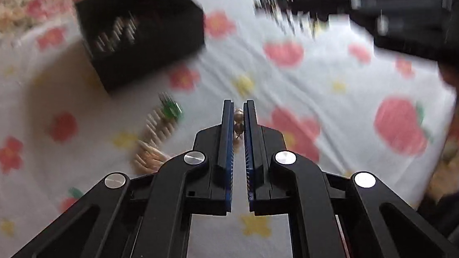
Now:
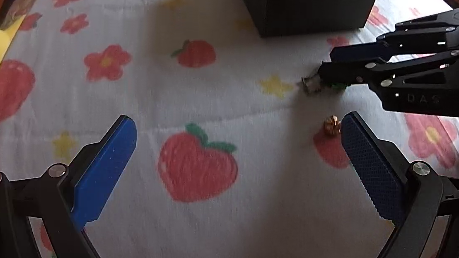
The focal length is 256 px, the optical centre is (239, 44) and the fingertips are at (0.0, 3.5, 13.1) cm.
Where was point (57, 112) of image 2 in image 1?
out of view
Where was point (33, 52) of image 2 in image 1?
out of view
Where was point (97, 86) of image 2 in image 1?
[10, 176]
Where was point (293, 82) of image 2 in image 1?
[138, 131]
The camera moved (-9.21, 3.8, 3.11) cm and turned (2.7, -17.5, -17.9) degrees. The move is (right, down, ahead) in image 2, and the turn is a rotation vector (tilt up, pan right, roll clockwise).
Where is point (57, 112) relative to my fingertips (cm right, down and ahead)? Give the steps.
Match in image 1: out of view, so can't triangulate
Estimated depth ≈ 15.4 cm
Right of the camera ≈ -13.9 cm
Down from the camera ≈ 5.2 cm
From the fingertips = (right, down, depth) - fingertips = (-13.9, 5.2, 15.4) - (0.0, 3.5, 13.1) = (-13.9, 1.7, 2.3) cm
Would closing now pinch that exact spot? no
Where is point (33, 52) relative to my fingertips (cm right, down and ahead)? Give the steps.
Match in image 1: out of view, so can't triangulate
Estimated depth ≈ 19.5 cm
Right of the camera ≈ -20.7 cm
Down from the camera ≈ 0.8 cm
From the fingertips = (right, down, depth) - fingertips = (-20.7, 0.8, 19.5) - (0.0, 3.5, 13.1) = (-20.7, -2.7, 6.4) cm
Would closing now pinch that exact spot? no
